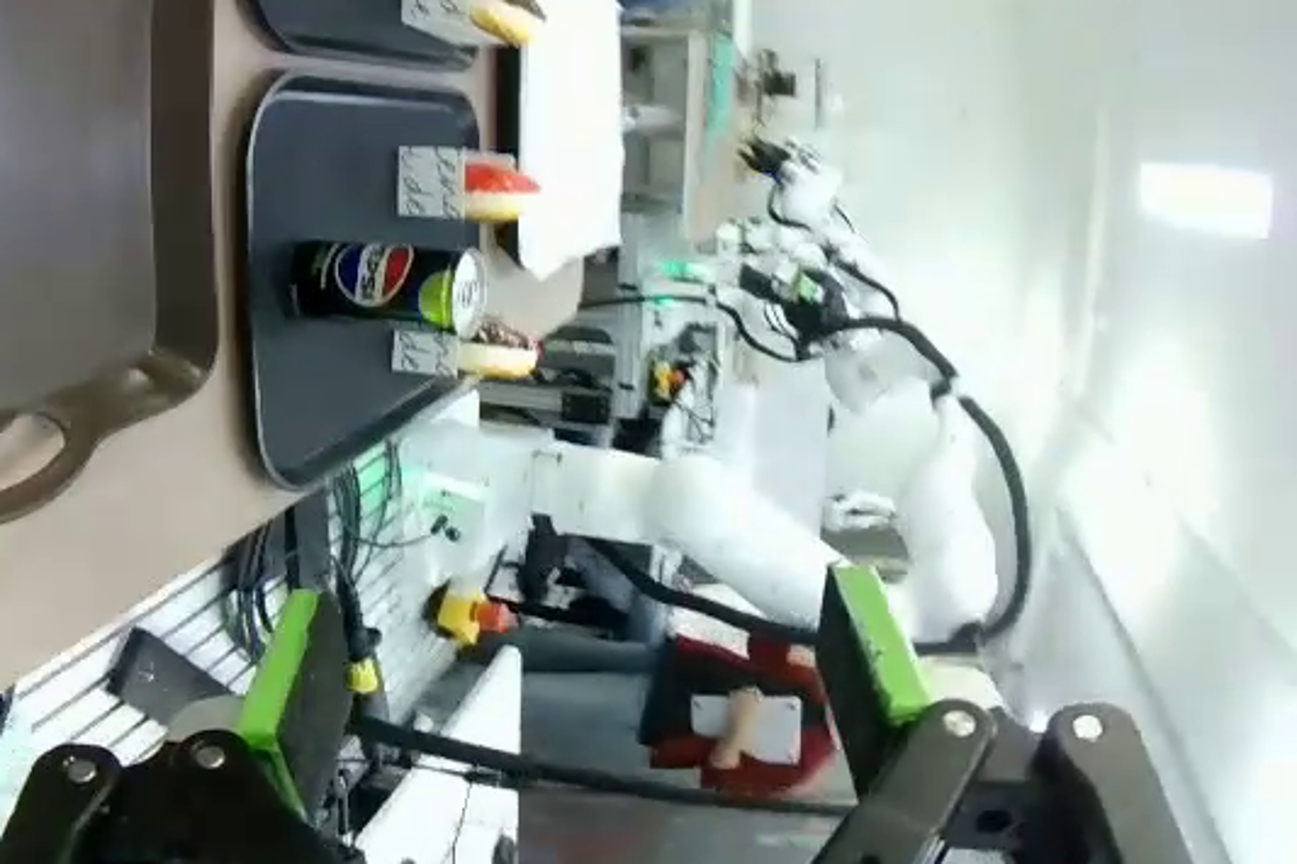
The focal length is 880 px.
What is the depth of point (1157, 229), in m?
3.09
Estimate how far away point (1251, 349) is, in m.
2.38
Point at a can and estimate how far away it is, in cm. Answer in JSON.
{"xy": [341, 278], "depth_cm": 50.5}
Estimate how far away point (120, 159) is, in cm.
38.5
